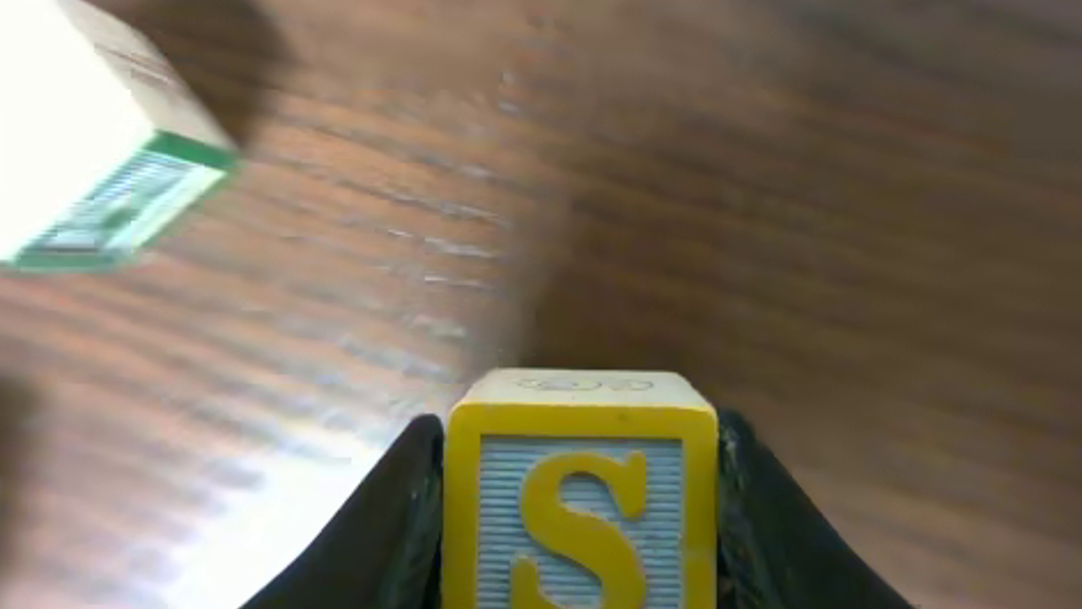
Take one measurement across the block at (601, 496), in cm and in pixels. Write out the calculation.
Real span: about 2.9 cm
Edge pixels: (446, 496), (713, 496)
Span in the image = 713 - 446 = 267 px
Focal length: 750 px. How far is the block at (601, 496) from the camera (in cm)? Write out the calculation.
Distance = focal length * real span / span in the image = 750 * 2.9 / 267 = 8.1 cm
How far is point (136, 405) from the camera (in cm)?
12.7
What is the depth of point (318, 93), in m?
0.131
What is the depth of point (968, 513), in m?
0.124
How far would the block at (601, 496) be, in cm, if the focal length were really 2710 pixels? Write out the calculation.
Distance = focal length * real span / span in the image = 2710 * 2.9 / 267 = 29.4 cm
